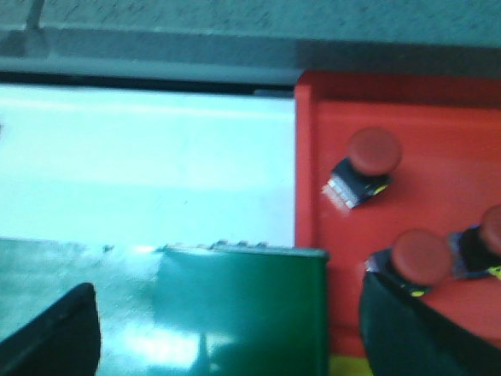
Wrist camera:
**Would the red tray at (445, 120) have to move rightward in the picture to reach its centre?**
No.

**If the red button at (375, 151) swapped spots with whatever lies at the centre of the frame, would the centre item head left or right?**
Right.

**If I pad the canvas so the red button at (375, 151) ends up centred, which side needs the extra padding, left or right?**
Right.

